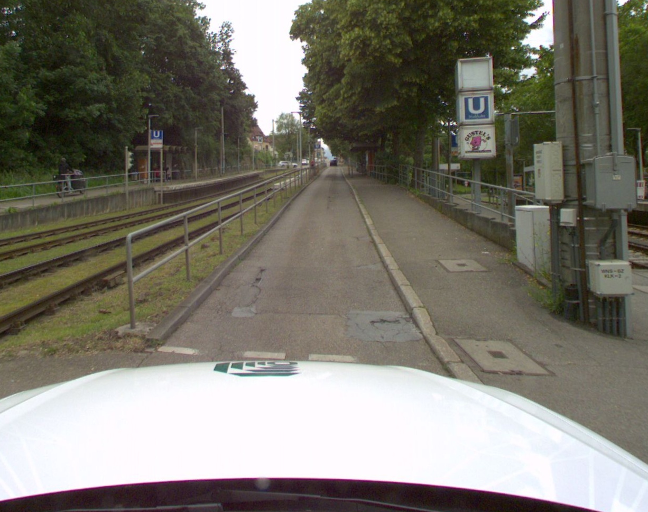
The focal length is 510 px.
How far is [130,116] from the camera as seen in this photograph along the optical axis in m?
32.4

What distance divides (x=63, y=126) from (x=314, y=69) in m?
18.4

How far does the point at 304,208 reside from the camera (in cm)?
1711

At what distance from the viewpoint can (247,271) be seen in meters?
7.69

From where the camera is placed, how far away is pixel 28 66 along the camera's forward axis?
1011 inches

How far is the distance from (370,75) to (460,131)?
8.35 meters

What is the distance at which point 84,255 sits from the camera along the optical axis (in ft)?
35.3

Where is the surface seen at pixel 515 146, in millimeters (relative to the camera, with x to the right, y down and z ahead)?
(3323, -1967, 9487)

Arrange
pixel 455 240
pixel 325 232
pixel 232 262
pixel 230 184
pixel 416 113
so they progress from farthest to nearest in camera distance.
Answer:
pixel 230 184, pixel 416 113, pixel 325 232, pixel 455 240, pixel 232 262

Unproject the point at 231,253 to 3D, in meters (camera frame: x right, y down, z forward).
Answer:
(-1.58, -0.05, 8.62)

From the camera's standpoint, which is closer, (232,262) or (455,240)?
(232,262)

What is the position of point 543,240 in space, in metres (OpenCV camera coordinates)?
(2.73, -0.25, 7.07)

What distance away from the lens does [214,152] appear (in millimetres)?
50999

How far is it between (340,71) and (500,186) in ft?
42.9

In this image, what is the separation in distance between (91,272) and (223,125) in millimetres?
49586

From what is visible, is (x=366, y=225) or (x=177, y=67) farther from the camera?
(x=177, y=67)

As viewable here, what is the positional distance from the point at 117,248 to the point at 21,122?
14476 millimetres

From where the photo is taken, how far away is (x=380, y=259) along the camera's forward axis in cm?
869

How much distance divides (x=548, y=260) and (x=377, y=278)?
209 centimetres

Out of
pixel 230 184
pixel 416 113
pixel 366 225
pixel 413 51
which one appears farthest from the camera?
pixel 230 184

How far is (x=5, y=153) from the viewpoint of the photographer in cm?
2189

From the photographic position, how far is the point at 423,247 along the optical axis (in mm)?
9241
